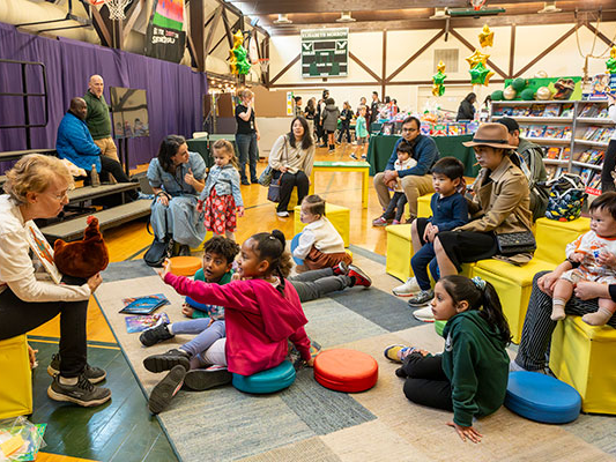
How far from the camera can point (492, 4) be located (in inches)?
637

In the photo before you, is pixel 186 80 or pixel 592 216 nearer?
pixel 592 216

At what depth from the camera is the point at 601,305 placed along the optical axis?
219 centimetres

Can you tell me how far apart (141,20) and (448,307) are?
1040 cm

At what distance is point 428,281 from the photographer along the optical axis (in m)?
3.56

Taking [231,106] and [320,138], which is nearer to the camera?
[231,106]

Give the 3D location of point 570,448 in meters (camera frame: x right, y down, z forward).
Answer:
(1.03, 0.85, 1.98)

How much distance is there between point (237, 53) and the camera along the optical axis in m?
11.3

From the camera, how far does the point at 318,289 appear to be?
366 centimetres

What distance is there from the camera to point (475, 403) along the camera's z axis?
6.76ft

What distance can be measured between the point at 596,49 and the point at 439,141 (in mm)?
13653

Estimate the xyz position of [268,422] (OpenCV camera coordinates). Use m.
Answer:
(-0.17, 0.82, 2.18)

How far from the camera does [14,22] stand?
23.7 ft

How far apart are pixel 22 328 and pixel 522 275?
8.40 ft

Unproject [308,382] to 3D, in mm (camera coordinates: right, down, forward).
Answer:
(1, 751, 2526)

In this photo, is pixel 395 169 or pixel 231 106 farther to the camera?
pixel 231 106

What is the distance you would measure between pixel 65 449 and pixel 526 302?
2.42 meters

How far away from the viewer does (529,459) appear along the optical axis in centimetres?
191

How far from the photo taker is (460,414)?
2035 millimetres

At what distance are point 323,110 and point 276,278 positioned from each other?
13.6m

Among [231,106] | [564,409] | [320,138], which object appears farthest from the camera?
[320,138]

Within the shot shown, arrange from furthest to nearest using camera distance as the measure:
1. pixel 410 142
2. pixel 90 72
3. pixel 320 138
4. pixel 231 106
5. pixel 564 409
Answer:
1. pixel 320 138
2. pixel 231 106
3. pixel 90 72
4. pixel 410 142
5. pixel 564 409

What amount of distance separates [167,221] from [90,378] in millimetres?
2251
